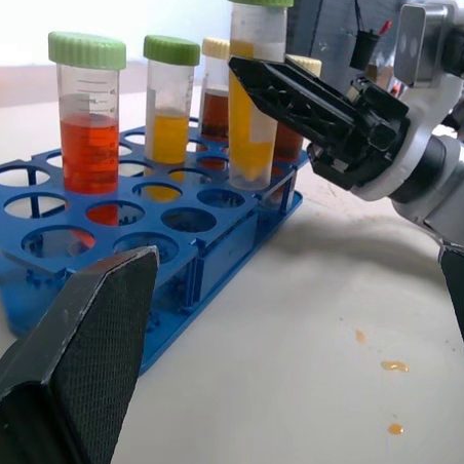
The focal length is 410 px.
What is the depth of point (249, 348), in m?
0.199
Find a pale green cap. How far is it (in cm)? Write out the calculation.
Location: (69, 48)
Edges: (48, 46), (125, 56)
Size in the image = sqrt((125 - 48)^2 + (56 - 46)^2) = 78 px
True size ≈ 3.4 cm
Depth = focal length * true size / size in the image = 410 * 3.4 / 78 = 17.9 cm
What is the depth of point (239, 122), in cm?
24.2
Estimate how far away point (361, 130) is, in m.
0.227
